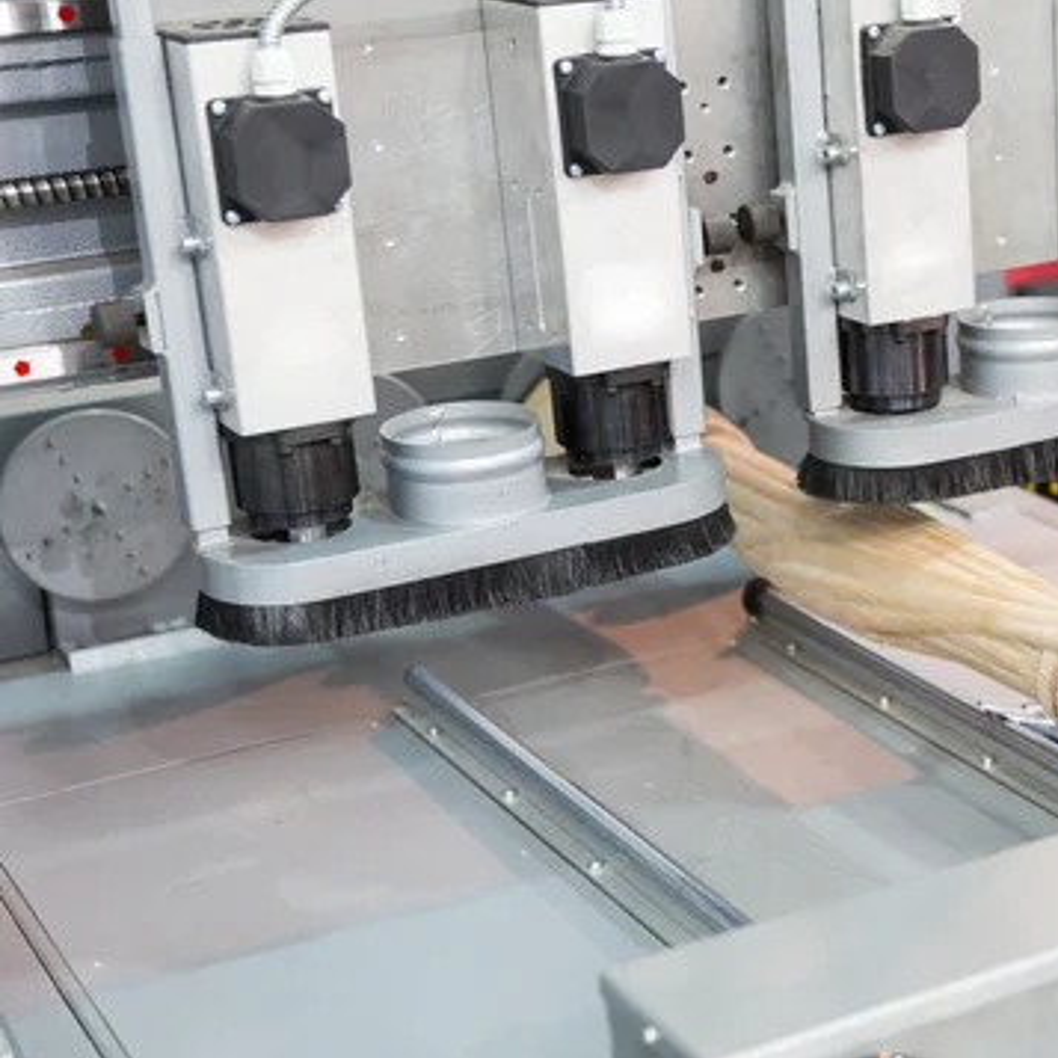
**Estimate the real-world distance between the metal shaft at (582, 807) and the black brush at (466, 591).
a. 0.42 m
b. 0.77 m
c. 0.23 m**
c

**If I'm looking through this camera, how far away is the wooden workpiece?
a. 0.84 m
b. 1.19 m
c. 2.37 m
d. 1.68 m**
c

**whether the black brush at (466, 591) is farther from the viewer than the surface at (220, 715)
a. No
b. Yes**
a

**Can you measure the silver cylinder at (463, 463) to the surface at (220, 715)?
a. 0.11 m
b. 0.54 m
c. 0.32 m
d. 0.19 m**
b

